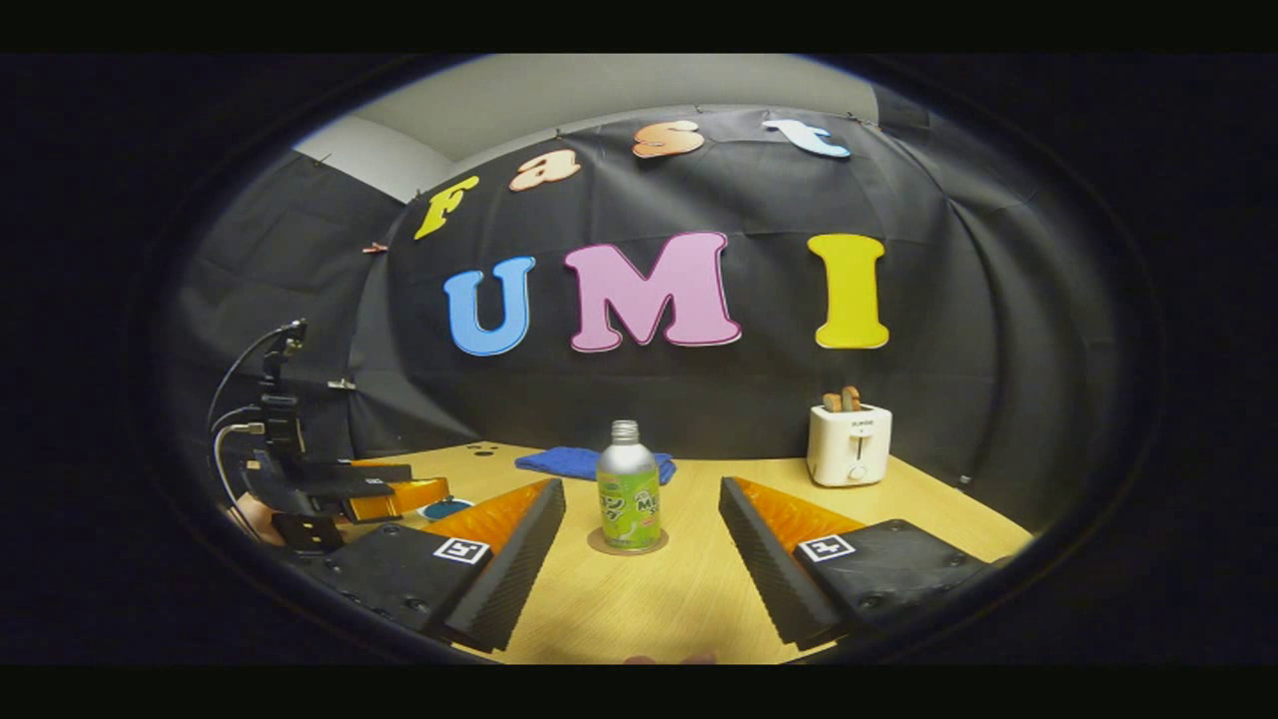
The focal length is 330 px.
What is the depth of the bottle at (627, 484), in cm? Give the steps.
Actual span: about 7.1 cm
Endpoints: (598, 487), (659, 482)
Apparent span = sqrt((659 - 598)^2 + (487 - 482)^2) = 61 px
Depth = focal length * actual span / apparent span = 330 * 7.1 / 61 = 38.4 cm
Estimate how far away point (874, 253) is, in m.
0.569
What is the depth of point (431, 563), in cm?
6.2
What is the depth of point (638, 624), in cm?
21.5
